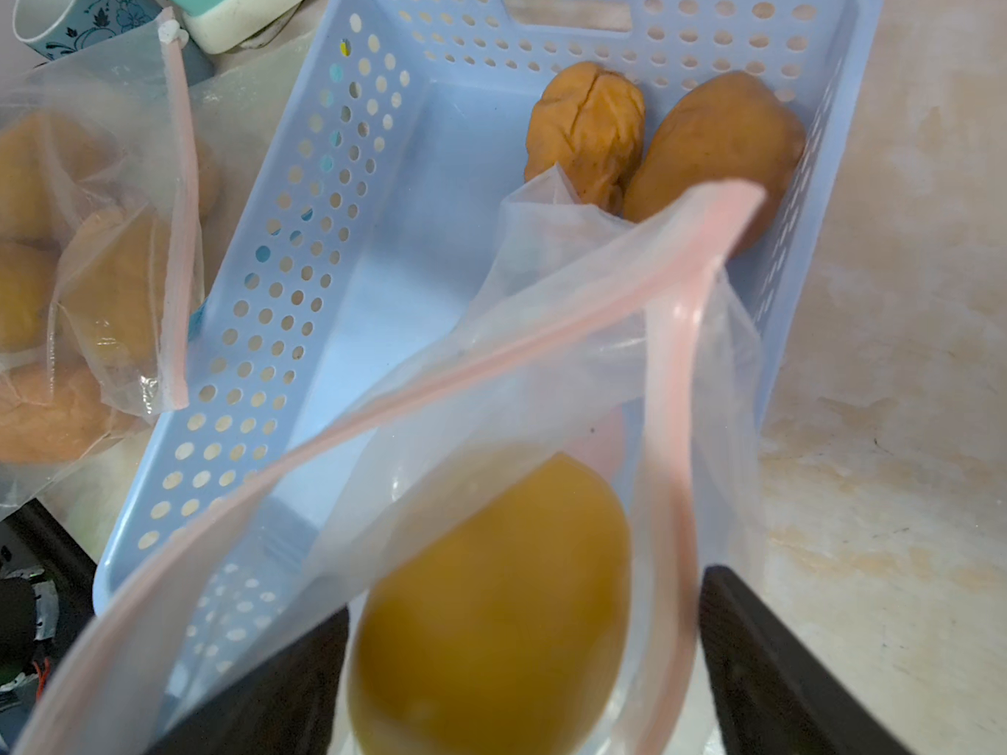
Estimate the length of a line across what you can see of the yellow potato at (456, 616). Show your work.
Actual size ≈ 5.3 cm
Opposite edges: (363, 616), (629, 616)
Apparent size = 629 − 363 = 266 px
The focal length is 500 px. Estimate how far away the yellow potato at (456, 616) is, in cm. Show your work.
Depth = focal length × actual size / apparent size = 500 × 5.3 / 266 = 10.0 cm
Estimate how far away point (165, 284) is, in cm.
25.1
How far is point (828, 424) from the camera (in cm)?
21.8
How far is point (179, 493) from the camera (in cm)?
25.8
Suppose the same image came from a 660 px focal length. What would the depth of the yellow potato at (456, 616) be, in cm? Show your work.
Depth = focal length × actual size / apparent size = 660 × 5.3 / 266 = 13.2 cm
